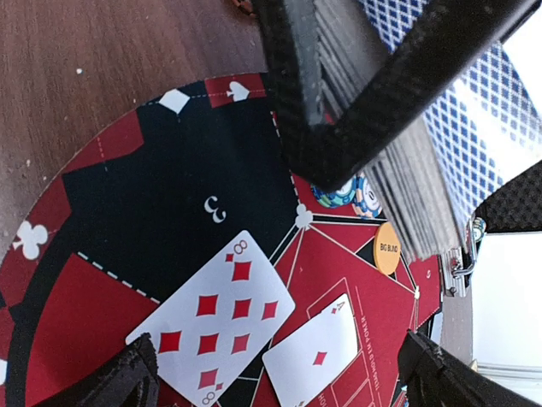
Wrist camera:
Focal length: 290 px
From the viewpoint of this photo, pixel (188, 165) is 13.7 centimetres away.
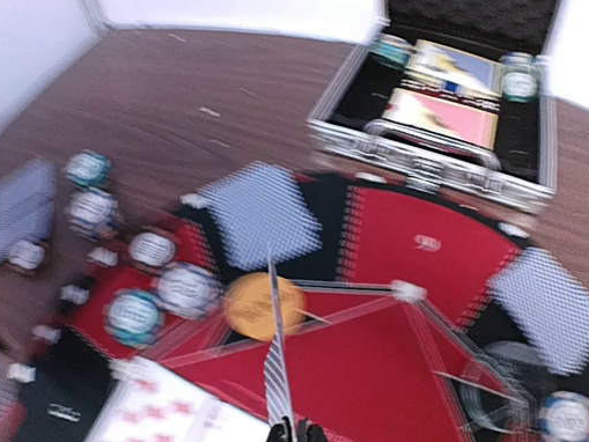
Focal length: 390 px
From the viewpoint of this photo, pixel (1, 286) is 29.9 centimetres away.
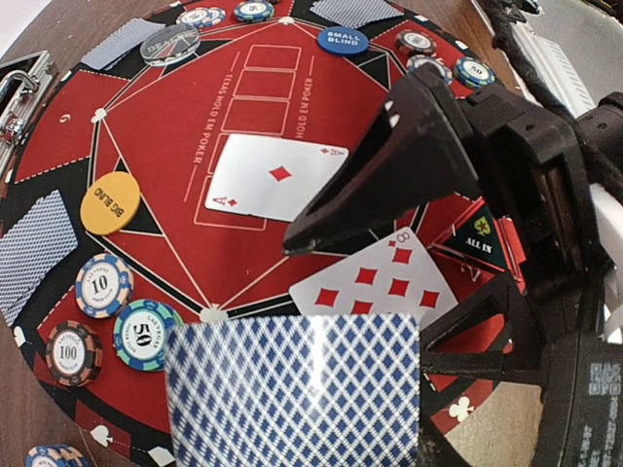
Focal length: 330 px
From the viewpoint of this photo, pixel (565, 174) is 6.8 centimetres away.
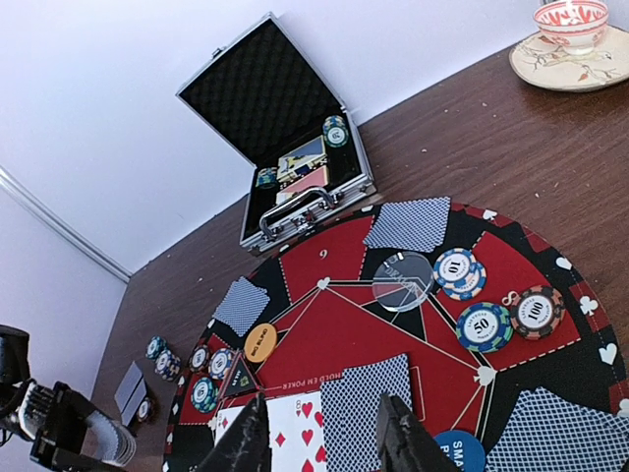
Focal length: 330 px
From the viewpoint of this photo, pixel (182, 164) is 62.4 centimetres away.
